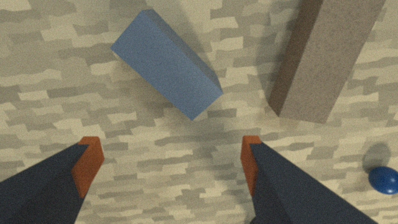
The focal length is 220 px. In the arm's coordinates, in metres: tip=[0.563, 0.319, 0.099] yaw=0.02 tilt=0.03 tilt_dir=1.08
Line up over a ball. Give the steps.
Ball: at (383, 179)
Where the gripper would land: (179, 91)
Gap right in the image ≈ 0.298 m
Gap up in the image ≈ -0.154 m
Image right, in the arm's axes = (cos(yaw), sin(yaw)) = (cos(0.02), sin(0.02)) = (1.000, 0.020)
Image up, in the arm's axes = (-sin(yaw), cos(yaw)) = (-0.020, 1.000)
Move = gap right × image right + gap up × image up = 0.298 × (1.000, 0.020) + (-0.154) × (-0.020, 1.000) = (0.301, -0.148) m
Goal = tip + move = (0.563, 0.319) + (0.301, -0.148) = (0.864, 0.171) m
Distance to move = √(0.301² + (-0.148)²) = 0.335 m
Already lined up (within 0.02 m)? 0.335 ≥ 0.02, so no
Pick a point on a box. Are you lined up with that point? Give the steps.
Box: at (321, 57)
Where the gripper would land: (179, 91)
Gap right in the image ≈ 0.150 m
Gap up in the image ≈ 0.031 m
Image right, in the arm's axes = (cos(yaw), sin(yaw)) = (cos(0.02), sin(0.02)) = (1.000, 0.020)
Image up, in the arm's axes = (-sin(yaw), cos(yaw)) = (-0.020, 1.000)
Move = gap right × image right + gap up × image up = 0.150 × (1.000, 0.020) + 0.031 × (-0.020, 1.000) = (0.149, 0.034) m
Goal = tip + move = (0.563, 0.319) + (0.149, 0.034) = (0.712, 0.353) m
Distance to move = √(0.149² + 0.034²) = 0.153 m
Lined up (within 0.02 m)? 0.153 ≥ 0.02, so no
